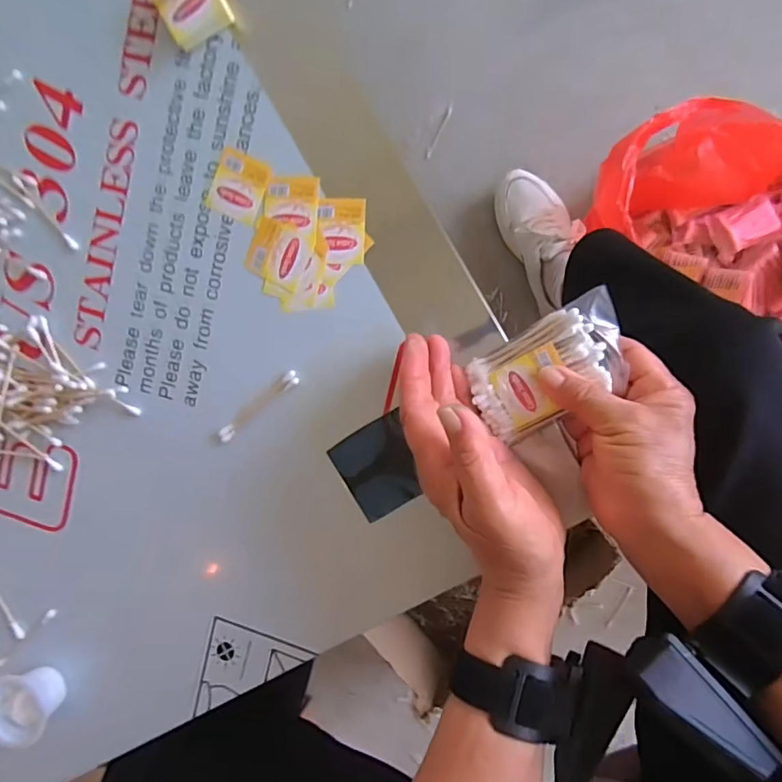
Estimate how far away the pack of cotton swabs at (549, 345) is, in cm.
31.0
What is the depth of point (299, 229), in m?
0.349
